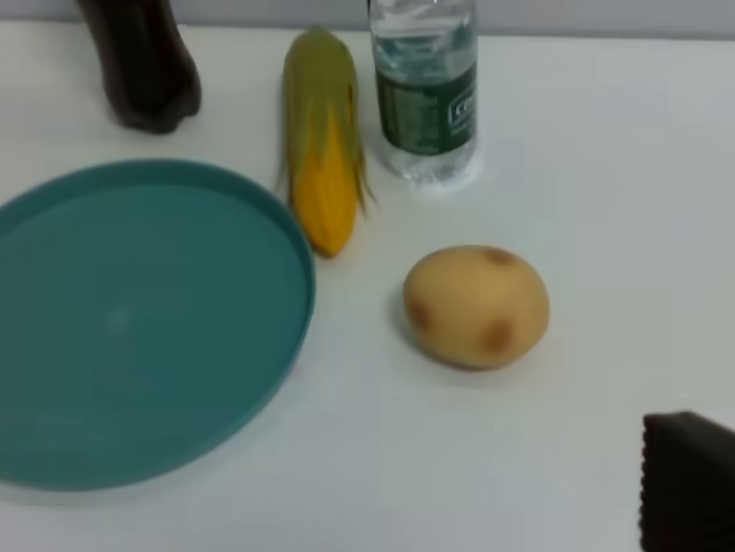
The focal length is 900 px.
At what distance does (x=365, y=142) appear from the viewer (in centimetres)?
60.0

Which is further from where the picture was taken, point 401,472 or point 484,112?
point 484,112

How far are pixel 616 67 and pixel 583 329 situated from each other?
249mm

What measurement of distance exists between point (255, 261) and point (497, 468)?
183mm

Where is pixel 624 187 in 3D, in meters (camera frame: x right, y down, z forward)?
(0.157, -0.054, 0.558)

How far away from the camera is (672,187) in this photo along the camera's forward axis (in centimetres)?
55.5

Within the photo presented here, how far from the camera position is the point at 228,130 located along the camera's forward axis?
0.62 metres

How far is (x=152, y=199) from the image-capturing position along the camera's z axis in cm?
54.8

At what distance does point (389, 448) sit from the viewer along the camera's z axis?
17.12 inches

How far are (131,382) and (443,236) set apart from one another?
197 mm

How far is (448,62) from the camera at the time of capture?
503 mm

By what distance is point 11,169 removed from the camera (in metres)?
0.60

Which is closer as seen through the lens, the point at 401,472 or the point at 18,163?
the point at 401,472

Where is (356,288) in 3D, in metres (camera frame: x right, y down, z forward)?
(-0.006, 0.007, 0.511)

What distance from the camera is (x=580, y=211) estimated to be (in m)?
0.55

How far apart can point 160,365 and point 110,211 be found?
0.390ft

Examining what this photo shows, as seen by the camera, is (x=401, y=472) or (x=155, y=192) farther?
(x=155, y=192)

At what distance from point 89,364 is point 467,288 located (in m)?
0.20

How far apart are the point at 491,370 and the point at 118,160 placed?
11.58 inches

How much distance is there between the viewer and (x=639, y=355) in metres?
0.47

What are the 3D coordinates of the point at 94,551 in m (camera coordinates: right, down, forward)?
(-0.122, 0.122, 0.406)
